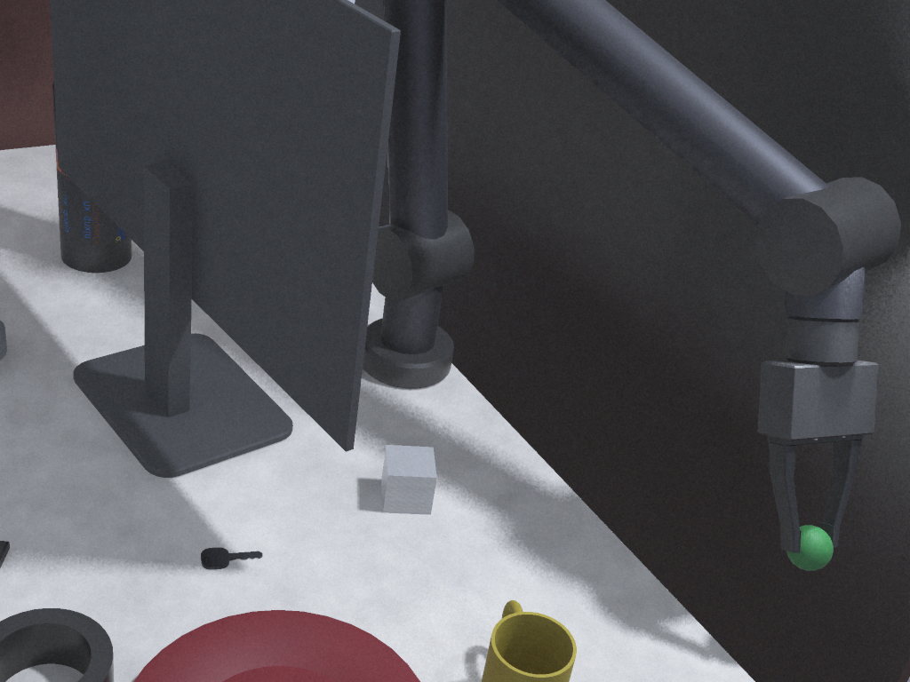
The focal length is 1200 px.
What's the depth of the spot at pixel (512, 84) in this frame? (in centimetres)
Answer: Approx. 163 centimeters.
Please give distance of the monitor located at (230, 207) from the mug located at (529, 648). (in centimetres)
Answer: Approx. 48 centimeters.
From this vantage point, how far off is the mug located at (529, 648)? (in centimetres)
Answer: Approx. 103 centimeters.
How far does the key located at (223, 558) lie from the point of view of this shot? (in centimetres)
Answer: Approx. 112 centimeters.
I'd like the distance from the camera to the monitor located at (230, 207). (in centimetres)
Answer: Approx. 110 centimeters.
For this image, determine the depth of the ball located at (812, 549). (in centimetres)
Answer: Approx. 104 centimeters.
